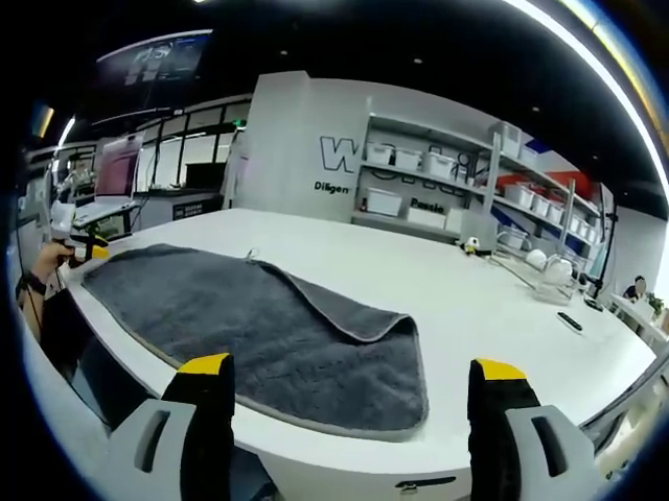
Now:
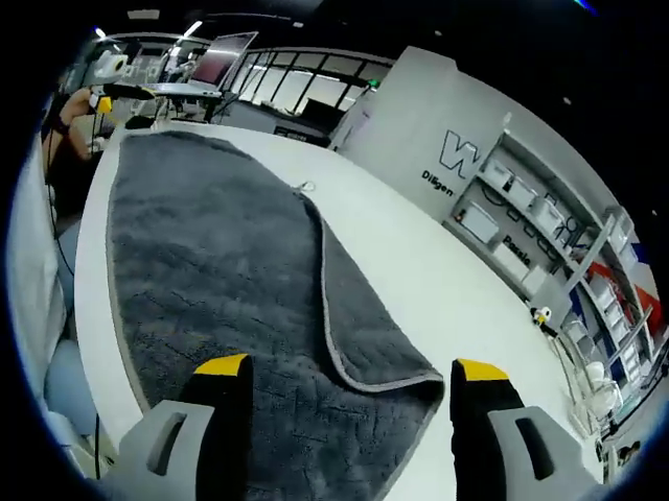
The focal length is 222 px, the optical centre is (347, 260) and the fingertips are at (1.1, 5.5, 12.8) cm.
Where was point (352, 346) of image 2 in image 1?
[353, 325]
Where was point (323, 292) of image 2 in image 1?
[318, 309]
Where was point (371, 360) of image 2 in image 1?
[366, 326]
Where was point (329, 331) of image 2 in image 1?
[337, 325]
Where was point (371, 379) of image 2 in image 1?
[372, 334]
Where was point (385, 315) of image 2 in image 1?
[357, 303]
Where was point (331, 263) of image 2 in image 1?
[309, 292]
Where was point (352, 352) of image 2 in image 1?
[355, 327]
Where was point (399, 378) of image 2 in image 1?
[386, 326]
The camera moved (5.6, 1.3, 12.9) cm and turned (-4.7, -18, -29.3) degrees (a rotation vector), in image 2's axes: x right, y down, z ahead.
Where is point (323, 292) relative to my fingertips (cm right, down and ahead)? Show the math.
In image 1: (318, 309)
Lens distortion: small
With the camera's turn undone = (318, 309) rotated by (4.7, 18, 29.3) degrees = (370, 288)
Shift in x = 370 - 323 = 47 px
Pixels from centre = 370 - 347 = 23 px
Depth = (focal length · move right - pixels from centre · move ahead) / shift = (222 · 5.6 - 23 · 12.9) / 47 = (1243.2 - 296.7) / 47 = 946.5 / 47 = 20.1 cm
Right of the camera = (x - centre x) · depth / focal length = (323 - 347) · 20.1 / 222 = -2.2 cm
Down from the camera = (y - centre y) · depth / focal length = (292 - 260) · 20.1 / 222 = 2.9 cm
Offset = (right, down, depth) - fingertips = (-2.2, 2.9, 20.1) - (1.1, 5.5, 12.8) = (-3.3, -2.6, 7.3) cm
Would the fingertips close on that exact spot? no
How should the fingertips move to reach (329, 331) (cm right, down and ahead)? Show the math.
In image 1: (337, 325)
Lens distortion: small
With the camera's turn undone = (337, 325) rotated by (4.7, 18, 29.3) degrees = (378, 311)
Shift in x = 378 - 329 = 49 px
Pixels from centre = 378 - 347 = 31 px
Depth = (focal length · move right - pixels from centre · move ahead) / shift = (222 · 5.6 - 31 · 12.9) / 49 = (1243.2 - 399.9) / 49 = 843.3 / 49 = 17.2 cm
Right of the camera ≈ -1.4 cm
Down from the camera ≈ 5.7 cm
Offset = (right, down, depth) - fingertips = (-1.4, 5.7, 17.2) - (1.1, 5.5, 12.8) = (-2.5, 0.2, 4.4) cm
Would the fingertips close on that exact spot? no
